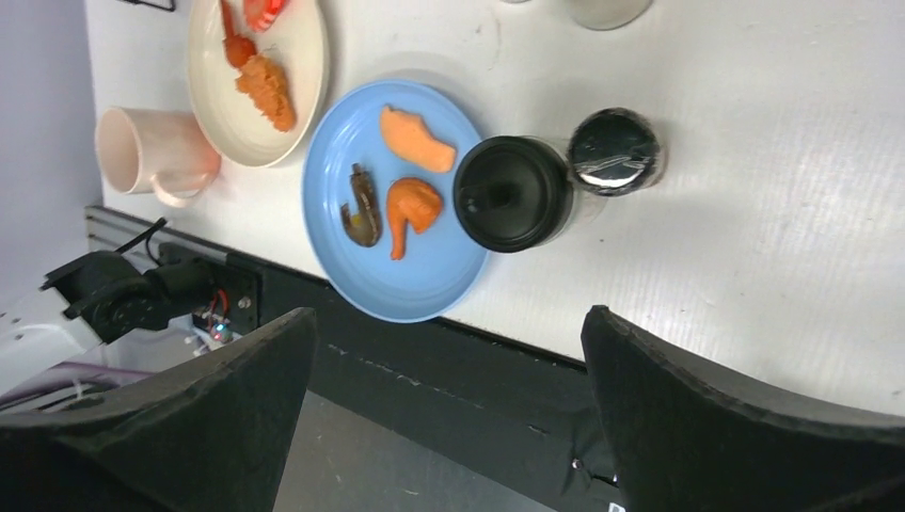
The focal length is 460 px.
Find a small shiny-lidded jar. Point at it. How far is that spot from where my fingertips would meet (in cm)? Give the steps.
Where the fingertips would meet: at (449, 315), depth ~ 14.9 cm
Small shiny-lidded jar: at (614, 153), depth ~ 21.2 cm
Forward = object depth - fingertip depth = 21.2 - 14.9 = 6.3 cm
Right of the fingertips ~ 7.6 cm
Down from the fingertips ~ -6.7 cm
Straight-line distance = sqrt(forward**2 + right**2 + down**2) = sqrt(6.3**2 + 7.6**2 + (-6.7)**2) = 11.9 cm
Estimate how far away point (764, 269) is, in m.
0.281
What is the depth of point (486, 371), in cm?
39.7
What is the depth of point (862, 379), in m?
0.267
